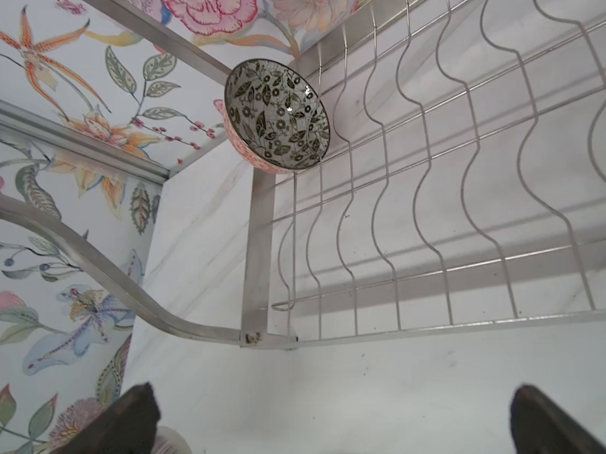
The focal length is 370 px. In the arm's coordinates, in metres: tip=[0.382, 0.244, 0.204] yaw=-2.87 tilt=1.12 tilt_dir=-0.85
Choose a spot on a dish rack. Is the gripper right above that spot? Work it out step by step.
Dish rack: at (598, 150)
Spot straight below the gripper: (542, 410)
Offset right in the picture ≈ 0.070 m
Offset up in the picture ≈ 0.137 m
Picture right, in the arm's axes = (cos(yaw), sin(yaw)) = (cos(-2.87), sin(-2.87)) = (-0.963, -0.268)
Picture up, in the arm's axes = (-sin(yaw), cos(yaw)) = (0.268, -0.963)
Move = offset right × picture right + offset up × picture up = 0.070 × (-0.963, -0.268) + 0.137 × (0.268, -0.963) = (-0.031, -0.151) m
Target = tip + move = (0.382, 0.244) + (-0.031, -0.151) = (0.351, 0.093) m
Length of the move = √((-0.031)² + (-0.151)²) = 0.154 m
Lined up (within 0.02 m)? 0.154 ≥ 0.02, so no
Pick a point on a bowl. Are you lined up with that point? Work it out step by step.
Bowl: at (274, 109)
Spot straight below the gripper: (542, 410)
Offset right in the picture ≈ -0.187 m
Offset up in the picture ≈ 0.275 m
Picture right, in the arm's axes = (cos(yaw), sin(yaw)) = (cos(-2.87), sin(-2.87)) = (-0.963, -0.268)
Picture up, in the arm's axes = (-sin(yaw), cos(yaw)) = (0.268, -0.963)
Move = offset right × picture right + offset up × picture up = -0.187 × (-0.963, -0.268) + 0.275 × (0.268, -0.963) = (0.254, -0.215) m
Target = tip + move = (0.382, 0.244) + (0.254, -0.215) = (0.636, 0.029) m
Length of the move = √(0.254² + (-0.215)²) = 0.333 m
Lined up (within 0.02 m)? 0.333 ≥ 0.02, so no
